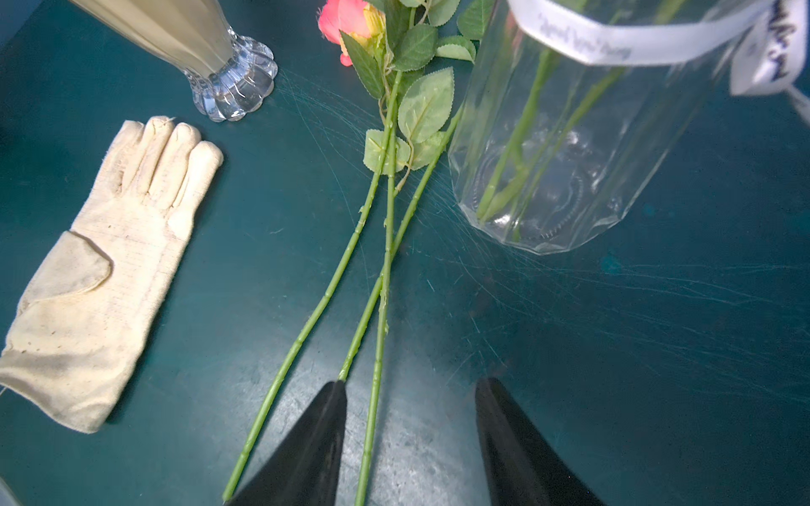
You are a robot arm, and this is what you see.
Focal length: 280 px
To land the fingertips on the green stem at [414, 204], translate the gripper 1 cm to the right, 1 cm up and 15 cm forward.
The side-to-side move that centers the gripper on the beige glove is 28 cm to the left.
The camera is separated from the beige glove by 25 cm.
